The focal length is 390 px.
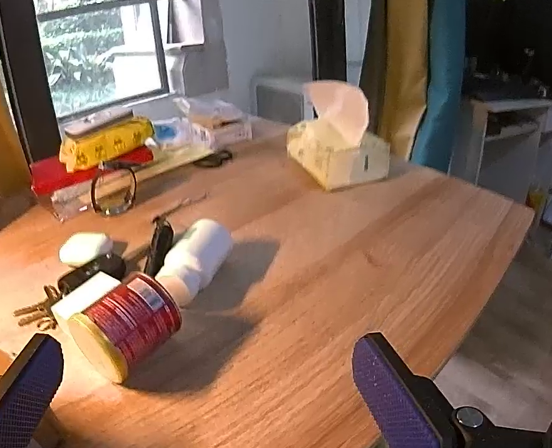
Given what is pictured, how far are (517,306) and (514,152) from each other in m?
0.567

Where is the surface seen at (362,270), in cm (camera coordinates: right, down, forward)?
(7.8, 4.1, 33.9)

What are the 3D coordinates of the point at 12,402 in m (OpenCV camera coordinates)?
(-0.062, 0.044, 0.070)

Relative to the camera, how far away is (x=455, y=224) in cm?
39.3

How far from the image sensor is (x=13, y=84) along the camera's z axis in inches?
20.61

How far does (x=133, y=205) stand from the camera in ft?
1.519

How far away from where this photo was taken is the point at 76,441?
0.194 m

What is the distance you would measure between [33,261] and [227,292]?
0.230 meters

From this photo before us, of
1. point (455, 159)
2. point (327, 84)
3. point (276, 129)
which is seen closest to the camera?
point (327, 84)

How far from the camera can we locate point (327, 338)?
27.5 centimetres

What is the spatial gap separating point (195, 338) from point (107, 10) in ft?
7.579

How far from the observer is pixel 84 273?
1.044ft

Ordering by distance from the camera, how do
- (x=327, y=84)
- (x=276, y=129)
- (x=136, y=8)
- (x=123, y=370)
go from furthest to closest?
1. (x=136, y=8)
2. (x=276, y=129)
3. (x=327, y=84)
4. (x=123, y=370)

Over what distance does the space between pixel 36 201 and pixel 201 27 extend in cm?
198.3

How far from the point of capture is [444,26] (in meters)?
0.851

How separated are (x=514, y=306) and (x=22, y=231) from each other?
153.7 cm

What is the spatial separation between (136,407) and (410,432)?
0.665ft

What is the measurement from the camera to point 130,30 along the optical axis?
7.309 feet

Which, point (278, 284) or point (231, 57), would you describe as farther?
point (231, 57)

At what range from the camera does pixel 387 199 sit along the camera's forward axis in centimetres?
44.5

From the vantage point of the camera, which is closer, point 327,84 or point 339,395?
point 339,395

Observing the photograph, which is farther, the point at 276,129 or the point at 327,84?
the point at 276,129

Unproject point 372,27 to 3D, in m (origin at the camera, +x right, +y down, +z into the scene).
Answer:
(0.304, -0.571, 1.012)
